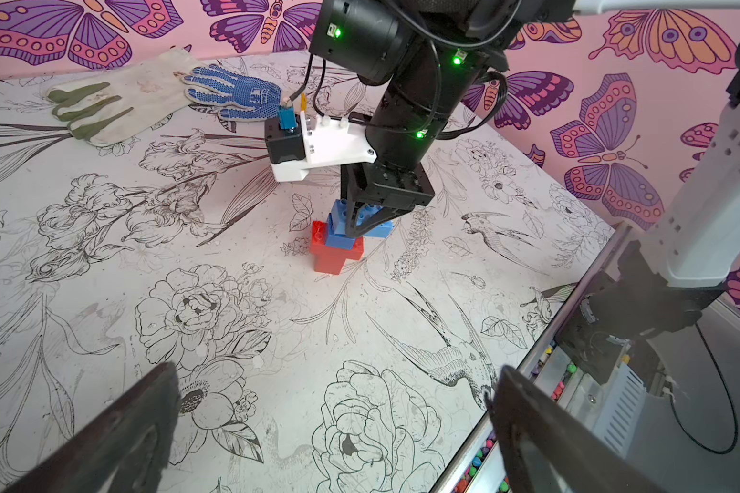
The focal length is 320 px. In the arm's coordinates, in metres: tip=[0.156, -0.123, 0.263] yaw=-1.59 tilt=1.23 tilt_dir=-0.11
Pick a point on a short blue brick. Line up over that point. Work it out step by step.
Short blue brick: at (337, 239)
Going straight down, the gripper lands at: (263, 473)
Offset right in the picture ≈ 0.046 m
Offset up in the picture ≈ 0.189 m
Picture right, in the arm's axes = (cos(yaw), sin(yaw)) = (cos(-1.59), sin(-1.59)) = (-0.019, -1.000)
Picture up, in the arm's axes = (-sin(yaw), cos(yaw)) = (1.000, -0.019)
Move = offset right · picture right + offset up · picture up = 0.046 · (-0.019, -1.000) + 0.189 · (1.000, -0.019) = (0.188, -0.050) m
Goal = tip + move = (0.156, -0.123) + (0.188, -0.050) = (0.344, -0.173) m
Distance to move = √(0.188² + (-0.050)²) = 0.195 m
Already lined up (within 0.02 m)? 0.195 ≥ 0.02, so no
